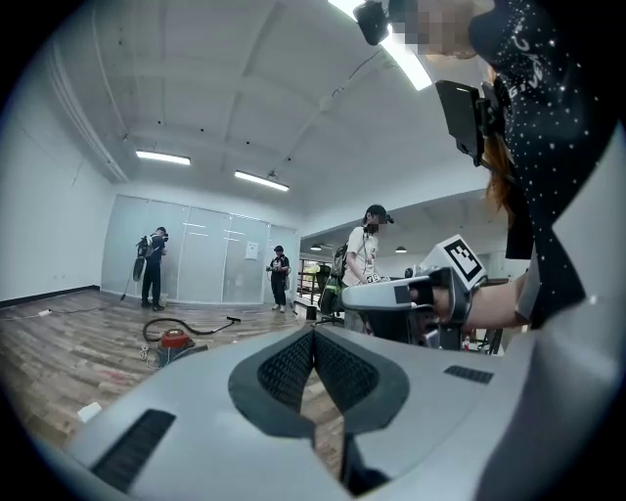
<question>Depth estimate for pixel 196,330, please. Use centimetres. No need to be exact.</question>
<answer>176 centimetres or so.</answer>
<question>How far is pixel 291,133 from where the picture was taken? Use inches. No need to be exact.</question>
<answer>106 inches, roughly.</answer>
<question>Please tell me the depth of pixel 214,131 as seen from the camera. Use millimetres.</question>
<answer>It's 2398 millimetres away.</answer>
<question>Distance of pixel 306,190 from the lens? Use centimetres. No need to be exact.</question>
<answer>About 462 centimetres from the camera.</answer>
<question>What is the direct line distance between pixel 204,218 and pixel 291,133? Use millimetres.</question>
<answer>Straight line: 3011 millimetres.</answer>
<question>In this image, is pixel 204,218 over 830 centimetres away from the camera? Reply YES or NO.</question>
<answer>NO.</answer>
